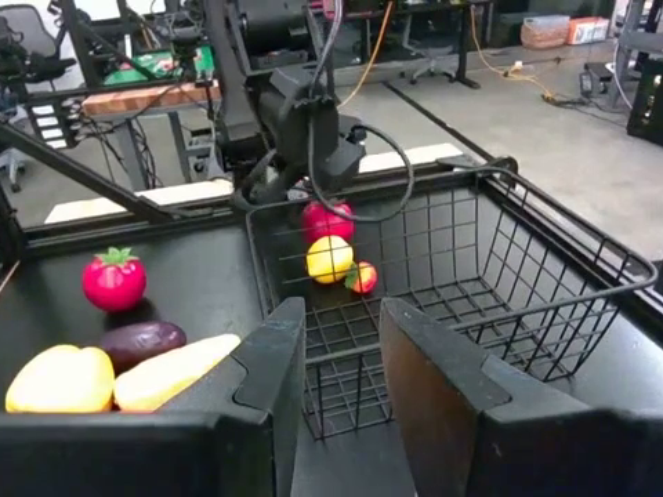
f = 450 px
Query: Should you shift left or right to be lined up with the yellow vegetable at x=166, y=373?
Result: left
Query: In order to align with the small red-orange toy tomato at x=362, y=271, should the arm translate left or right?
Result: right
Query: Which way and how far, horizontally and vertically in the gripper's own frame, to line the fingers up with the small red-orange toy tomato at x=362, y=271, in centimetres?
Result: right 4.8 cm / down 15.0 cm
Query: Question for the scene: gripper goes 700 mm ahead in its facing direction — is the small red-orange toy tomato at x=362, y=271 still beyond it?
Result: nope
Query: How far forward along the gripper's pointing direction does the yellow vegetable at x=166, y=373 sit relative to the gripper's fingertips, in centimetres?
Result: 23.4 cm
